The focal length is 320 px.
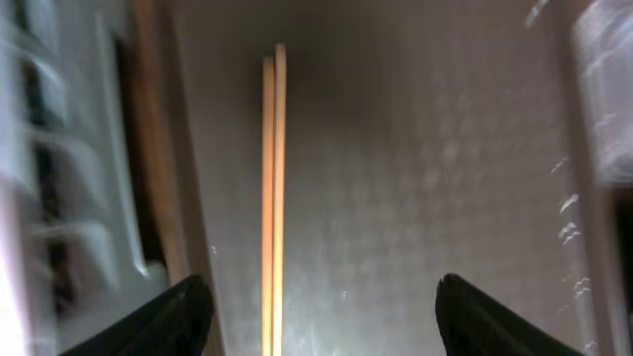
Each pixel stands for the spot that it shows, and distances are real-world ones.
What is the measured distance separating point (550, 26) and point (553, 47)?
0.017 meters

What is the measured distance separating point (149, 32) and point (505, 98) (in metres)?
0.256

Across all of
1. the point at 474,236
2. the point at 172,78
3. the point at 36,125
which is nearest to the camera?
the point at 36,125

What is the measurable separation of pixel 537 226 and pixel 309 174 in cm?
17.6

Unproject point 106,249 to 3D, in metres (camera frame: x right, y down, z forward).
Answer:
(-0.107, 0.036, 0.161)

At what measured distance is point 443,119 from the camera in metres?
0.234

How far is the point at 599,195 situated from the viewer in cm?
24.3

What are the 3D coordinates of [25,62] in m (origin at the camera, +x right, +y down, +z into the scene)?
(-0.125, -0.050, 0.136)

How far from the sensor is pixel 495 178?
237 mm

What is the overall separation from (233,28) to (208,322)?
0.631ft

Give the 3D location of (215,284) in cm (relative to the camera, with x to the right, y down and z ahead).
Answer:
(-7.0, 7.1, 21.6)

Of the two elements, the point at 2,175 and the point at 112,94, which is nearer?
the point at 2,175

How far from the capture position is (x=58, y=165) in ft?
0.487

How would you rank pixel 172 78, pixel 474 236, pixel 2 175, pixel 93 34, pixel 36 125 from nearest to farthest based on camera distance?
pixel 2 175, pixel 36 125, pixel 93 34, pixel 172 78, pixel 474 236

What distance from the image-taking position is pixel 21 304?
0.108 m

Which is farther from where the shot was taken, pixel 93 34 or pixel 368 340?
pixel 368 340

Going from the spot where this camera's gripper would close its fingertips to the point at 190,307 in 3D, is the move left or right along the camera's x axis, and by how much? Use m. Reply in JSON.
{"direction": "left", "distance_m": 0.032}

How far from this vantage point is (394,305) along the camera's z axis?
23.0 centimetres

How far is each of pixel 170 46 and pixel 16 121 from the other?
0.377 ft

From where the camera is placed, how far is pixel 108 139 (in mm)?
174

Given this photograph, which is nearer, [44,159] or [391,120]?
[44,159]

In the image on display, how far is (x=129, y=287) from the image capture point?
0.571 feet

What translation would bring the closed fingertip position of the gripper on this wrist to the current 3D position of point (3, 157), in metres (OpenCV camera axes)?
(-0.111, -0.041, 0.018)

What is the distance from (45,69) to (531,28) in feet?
1.012

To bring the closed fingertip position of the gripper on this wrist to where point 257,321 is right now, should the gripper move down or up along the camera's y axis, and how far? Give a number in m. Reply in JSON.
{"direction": "down", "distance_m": 0.064}

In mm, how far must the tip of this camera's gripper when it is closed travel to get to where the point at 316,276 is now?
134

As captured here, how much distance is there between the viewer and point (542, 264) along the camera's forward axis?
24.0 centimetres
